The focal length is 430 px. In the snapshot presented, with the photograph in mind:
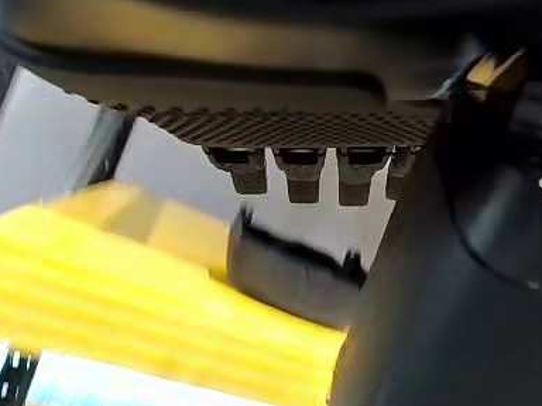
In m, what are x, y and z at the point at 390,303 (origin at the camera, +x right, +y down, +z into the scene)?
(0.018, 0.015, 0.063)

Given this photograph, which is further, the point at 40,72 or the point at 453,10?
the point at 40,72

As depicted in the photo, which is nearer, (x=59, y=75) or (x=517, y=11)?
(x=517, y=11)

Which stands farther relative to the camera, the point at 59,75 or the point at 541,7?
the point at 59,75

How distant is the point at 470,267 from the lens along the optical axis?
2.00 inches

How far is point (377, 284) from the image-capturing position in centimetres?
6.8

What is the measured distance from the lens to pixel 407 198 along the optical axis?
61 mm

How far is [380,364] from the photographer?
6.4 cm

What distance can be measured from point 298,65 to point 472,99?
0.024 meters

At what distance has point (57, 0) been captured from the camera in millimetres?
53

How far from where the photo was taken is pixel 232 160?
13.8 cm

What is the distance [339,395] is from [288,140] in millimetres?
58

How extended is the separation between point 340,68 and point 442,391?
0.046 metres

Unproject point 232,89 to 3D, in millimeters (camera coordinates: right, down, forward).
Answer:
(-5, -16, 64)

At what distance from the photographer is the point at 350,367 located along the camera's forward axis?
73 millimetres

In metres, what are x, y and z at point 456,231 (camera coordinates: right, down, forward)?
(0.024, 0.004, 0.052)

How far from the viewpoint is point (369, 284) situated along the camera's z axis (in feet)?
0.239

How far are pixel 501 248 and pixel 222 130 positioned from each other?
6.6cm

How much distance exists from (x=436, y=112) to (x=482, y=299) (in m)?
0.031

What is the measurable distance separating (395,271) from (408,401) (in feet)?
0.064

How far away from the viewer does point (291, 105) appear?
0.067 meters
